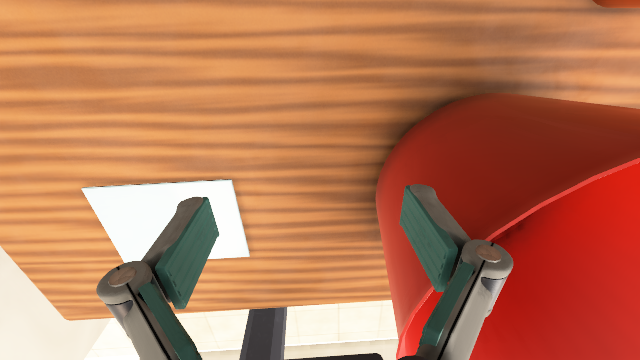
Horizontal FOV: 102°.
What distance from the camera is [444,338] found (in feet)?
0.23

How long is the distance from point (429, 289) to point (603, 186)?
11.32 inches

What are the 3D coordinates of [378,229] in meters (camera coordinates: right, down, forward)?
(0.083, 0.070, 0.371)

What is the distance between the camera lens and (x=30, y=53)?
0.803ft

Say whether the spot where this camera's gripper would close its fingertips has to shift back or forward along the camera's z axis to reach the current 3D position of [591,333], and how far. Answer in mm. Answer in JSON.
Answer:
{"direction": "forward", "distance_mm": 137}

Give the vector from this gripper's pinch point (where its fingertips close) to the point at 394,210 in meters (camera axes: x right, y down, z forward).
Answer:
(0.074, 0.013, 0.104)

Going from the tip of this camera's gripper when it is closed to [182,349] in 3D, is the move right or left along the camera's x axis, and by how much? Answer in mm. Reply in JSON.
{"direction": "left", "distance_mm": 29}

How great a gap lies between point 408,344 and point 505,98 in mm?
238

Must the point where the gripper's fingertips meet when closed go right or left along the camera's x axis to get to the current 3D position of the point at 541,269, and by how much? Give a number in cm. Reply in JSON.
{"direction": "right", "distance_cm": 28.3}

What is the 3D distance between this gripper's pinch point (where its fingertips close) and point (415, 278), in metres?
0.09

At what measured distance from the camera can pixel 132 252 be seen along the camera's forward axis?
368 millimetres

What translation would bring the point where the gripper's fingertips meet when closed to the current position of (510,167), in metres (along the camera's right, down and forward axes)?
(0.116, -0.023, 0.017)

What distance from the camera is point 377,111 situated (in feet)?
0.94

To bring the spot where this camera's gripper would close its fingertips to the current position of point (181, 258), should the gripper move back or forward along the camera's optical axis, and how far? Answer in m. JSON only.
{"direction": "back", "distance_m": 0.036}

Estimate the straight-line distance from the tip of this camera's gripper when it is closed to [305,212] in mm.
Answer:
218

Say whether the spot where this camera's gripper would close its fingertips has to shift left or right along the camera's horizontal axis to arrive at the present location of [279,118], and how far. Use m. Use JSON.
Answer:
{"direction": "left", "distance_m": 0.038}

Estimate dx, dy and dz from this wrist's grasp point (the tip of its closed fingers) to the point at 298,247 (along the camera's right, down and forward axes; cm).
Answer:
(-2.6, 8.3, 24.6)

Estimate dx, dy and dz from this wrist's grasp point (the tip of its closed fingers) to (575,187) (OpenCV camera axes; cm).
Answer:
(11.6, -1.2, -2.2)

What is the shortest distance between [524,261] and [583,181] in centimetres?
30.0

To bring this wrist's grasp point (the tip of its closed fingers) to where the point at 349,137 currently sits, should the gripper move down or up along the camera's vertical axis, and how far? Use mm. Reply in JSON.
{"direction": "up", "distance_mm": 64}
